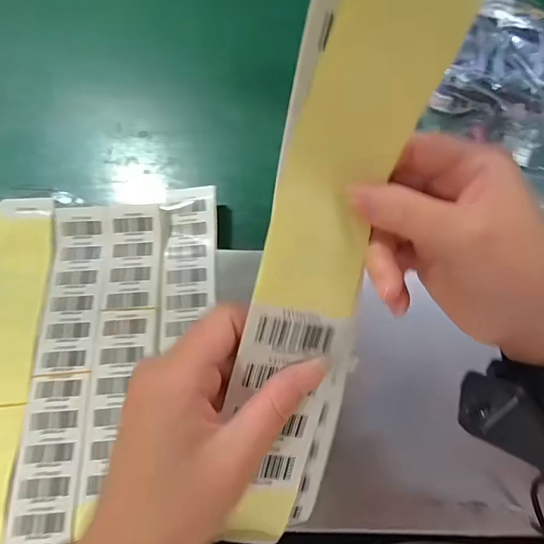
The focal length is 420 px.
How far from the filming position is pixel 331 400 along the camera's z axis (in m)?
0.22

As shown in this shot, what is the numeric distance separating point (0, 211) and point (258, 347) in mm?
367

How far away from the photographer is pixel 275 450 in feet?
0.74

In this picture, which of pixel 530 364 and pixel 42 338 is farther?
pixel 42 338

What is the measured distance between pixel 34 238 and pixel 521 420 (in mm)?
438

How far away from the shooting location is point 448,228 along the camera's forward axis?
17.3 cm

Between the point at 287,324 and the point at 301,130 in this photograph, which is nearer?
the point at 301,130

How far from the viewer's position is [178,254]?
0.43 m

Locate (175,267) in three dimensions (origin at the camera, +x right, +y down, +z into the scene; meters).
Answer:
(-0.092, -0.006, 0.424)

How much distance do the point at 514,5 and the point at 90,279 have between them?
0.56 meters

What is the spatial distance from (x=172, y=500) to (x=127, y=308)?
250 mm

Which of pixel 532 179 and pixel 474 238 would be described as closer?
pixel 474 238

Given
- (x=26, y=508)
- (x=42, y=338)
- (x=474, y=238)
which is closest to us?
(x=474, y=238)

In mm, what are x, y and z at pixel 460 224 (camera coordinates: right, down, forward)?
(81, -21, 171)

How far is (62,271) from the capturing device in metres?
0.43

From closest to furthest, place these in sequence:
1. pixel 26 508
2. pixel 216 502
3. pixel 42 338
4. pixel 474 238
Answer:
pixel 474 238 < pixel 216 502 < pixel 26 508 < pixel 42 338

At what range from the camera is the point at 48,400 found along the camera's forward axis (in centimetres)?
38.9

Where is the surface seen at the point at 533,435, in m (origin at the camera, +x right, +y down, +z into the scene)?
(0.134, 0.083, 0.203)

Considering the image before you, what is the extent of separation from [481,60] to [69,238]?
48.0 cm

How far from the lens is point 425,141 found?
0.19 m

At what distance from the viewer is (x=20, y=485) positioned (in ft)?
1.22

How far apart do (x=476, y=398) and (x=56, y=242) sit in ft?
1.31

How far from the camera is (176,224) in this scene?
440 millimetres
